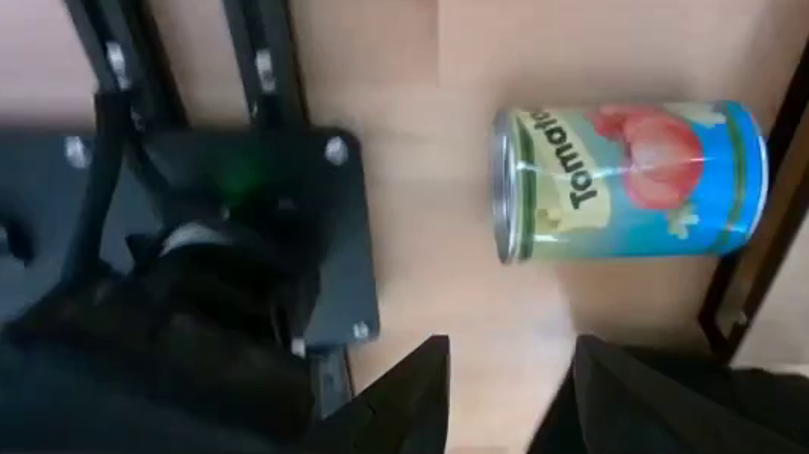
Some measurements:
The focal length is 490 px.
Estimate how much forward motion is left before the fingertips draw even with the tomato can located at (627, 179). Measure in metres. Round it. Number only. 0.09
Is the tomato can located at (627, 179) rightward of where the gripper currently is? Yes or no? Yes
